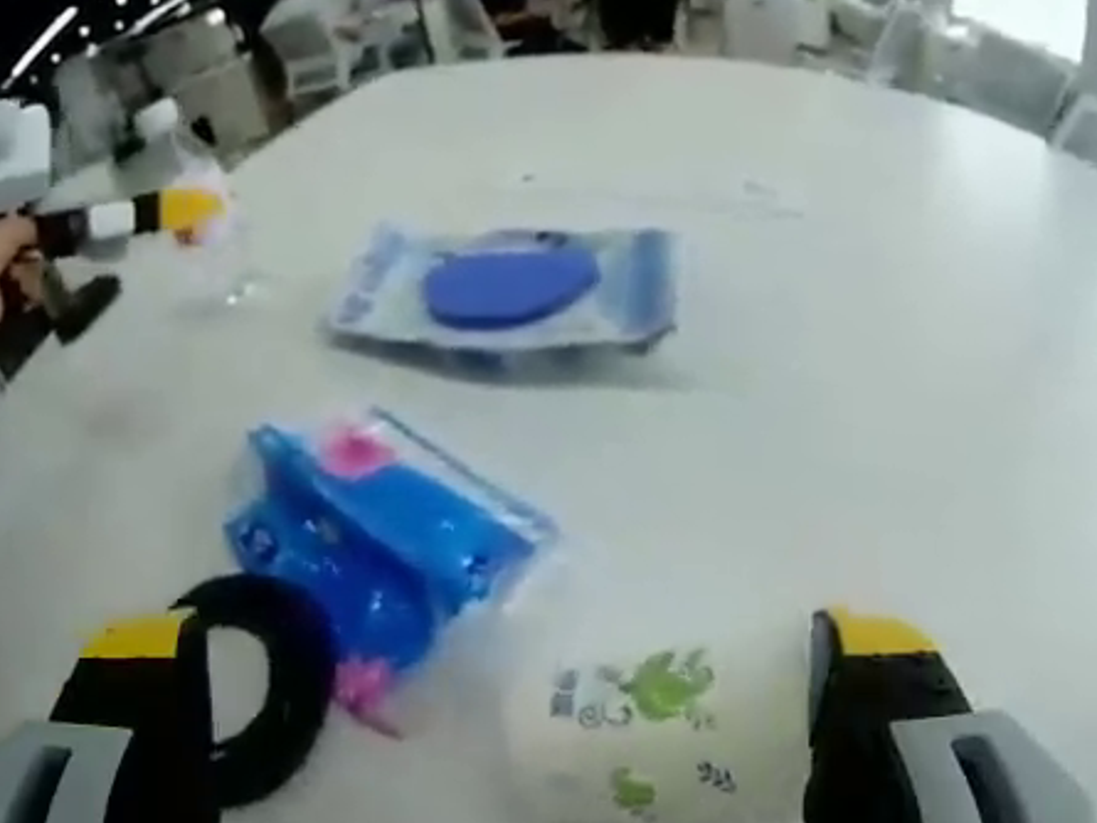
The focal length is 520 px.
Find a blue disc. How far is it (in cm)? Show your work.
Pixel: (484, 289)
Opposite edges: (426, 298), (597, 276)
Size in the image = sqrt((597 - 426)^2 + (298 - 276)^2) = 172 px
True size ≈ 10.3 cm
Depth = focal length * true size / size in the image = 520 * 10.3 / 172 = 31.1 cm
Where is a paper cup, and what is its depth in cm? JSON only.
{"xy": [671, 740], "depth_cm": 14.2}
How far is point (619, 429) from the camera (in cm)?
23.8
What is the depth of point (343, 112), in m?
0.768
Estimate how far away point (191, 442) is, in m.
0.279
